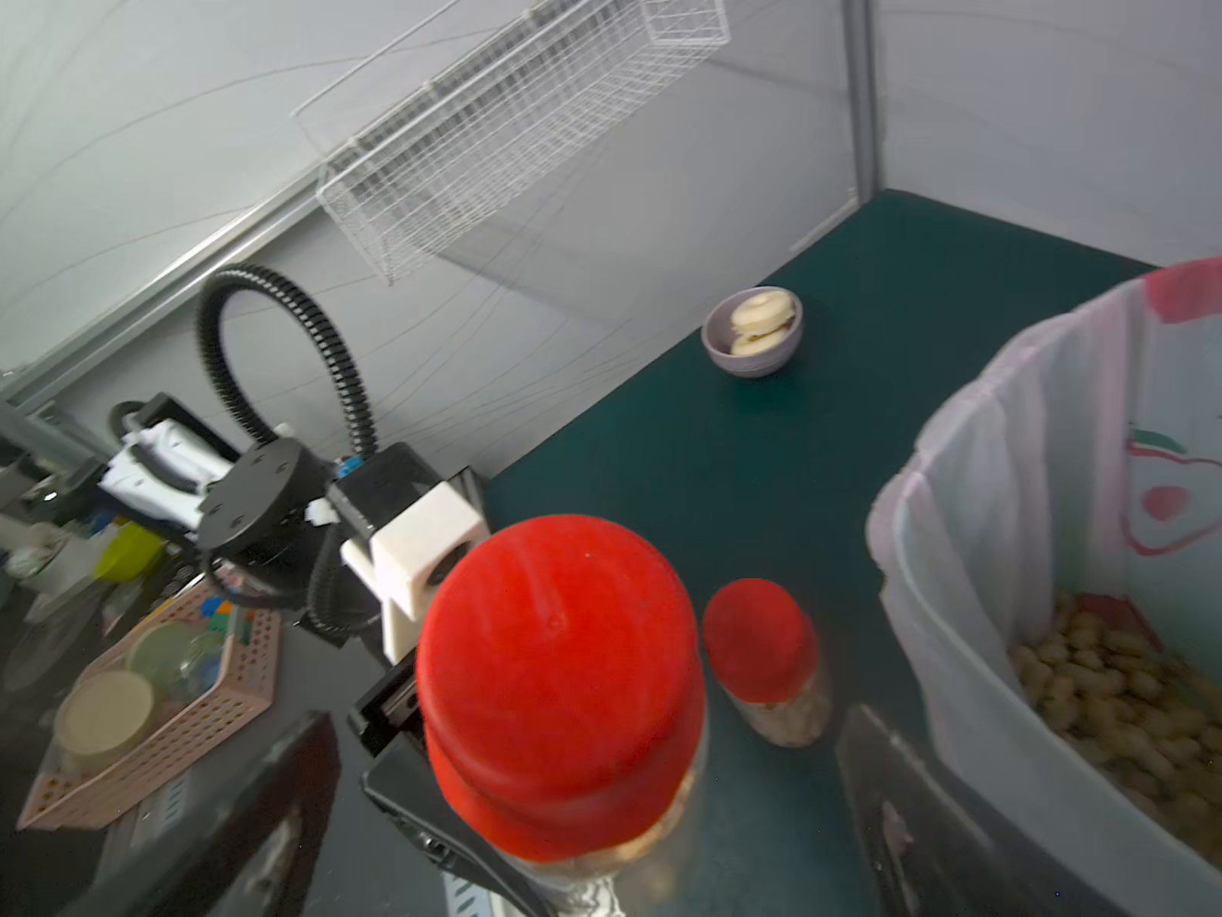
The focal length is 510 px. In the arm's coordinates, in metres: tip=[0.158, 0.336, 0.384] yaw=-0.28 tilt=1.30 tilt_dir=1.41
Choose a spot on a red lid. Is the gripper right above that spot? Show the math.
Red lid: at (512, 733)
Going straight down, the gripper lands at: (596, 748)
Gap right in the image ≈ -0.015 m
Gap up in the image ≈ 0.003 m
Image right, in the arm's axes = (cos(yaw), sin(yaw)) = (cos(-0.28), sin(-0.28)) = (0.961, -0.276)
Image up, in the arm's axes = (-sin(yaw), cos(yaw)) = (0.276, 0.961)
Move = gap right × image right + gap up × image up = -0.015 × (0.961, -0.276) + 0.003 × (0.276, 0.961) = (-0.014, 0.007) m
New position = tip + move = (0.158, 0.336) + (-0.014, 0.007) = (0.144, 0.343) m
Length of the move = √((-0.014)² + 0.007²) = 0.016 m
Lined up (within 0.02 m)? 0.016 < 0.02, so yes
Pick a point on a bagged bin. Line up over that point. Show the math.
Bagged bin: at (1102, 472)
Going straight down, the gripper lands at: (596, 748)
Gap right in the image ≈ 0.201 m
Gap up in the image ≈ 0.143 m
Image right, in the arm's axes = (cos(yaw), sin(yaw)) = (cos(-0.28), sin(-0.28)) = (0.961, -0.276)
Image up, in the arm's axes = (-sin(yaw), cos(yaw)) = (0.276, 0.961)
Move = gap right × image right + gap up × image up = 0.201 × (0.961, -0.276) + 0.143 × (0.276, 0.961) = (0.233, 0.082) m
New position = tip + move = (0.158, 0.336) + (0.233, 0.082) = (0.391, 0.418) m
Length of the move = √(0.233² + 0.082²) = 0.247 m
Lined up before the move (within 0.02 m)? 0.247 ≥ 0.02, so no
